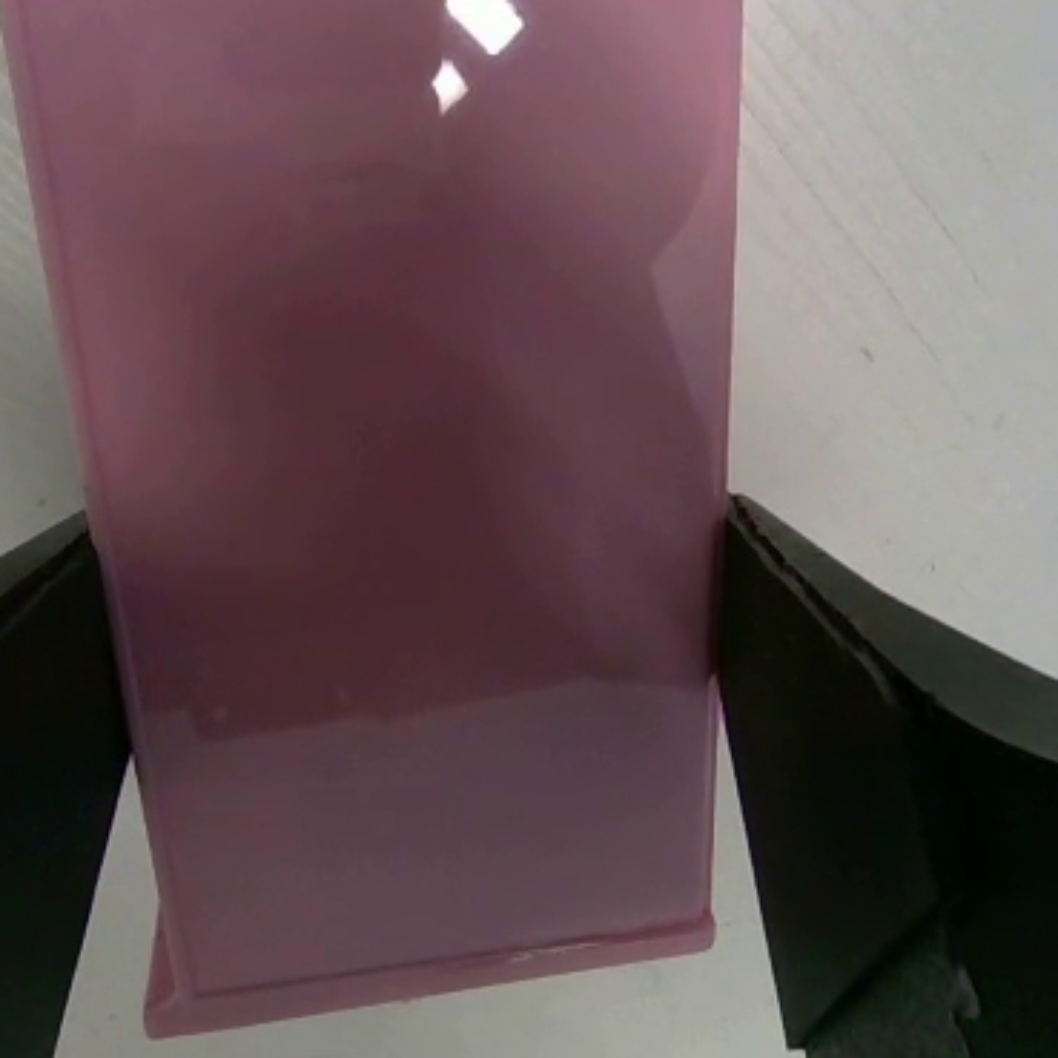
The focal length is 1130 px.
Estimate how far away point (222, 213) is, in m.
0.109
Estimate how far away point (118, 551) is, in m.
0.119
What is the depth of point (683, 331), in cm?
12.2
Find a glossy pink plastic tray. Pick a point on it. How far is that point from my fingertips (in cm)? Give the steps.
Where the fingertips would meet: pixel (437, 518), depth ≈ 14.9 cm
Glossy pink plastic tray: pixel (374, 121), depth ≈ 10.9 cm
Forward = object depth − fingertip depth = 10.9 − 14.9 = -4.0 cm
Right of the fingertips ≈ -0.4 cm
Down from the fingertips ≈ -4.3 cm
Total distance = √(forward² + right² + down²) = √((-4.0)² + (-0.4)² + (-4.3)²) = 5.9 cm
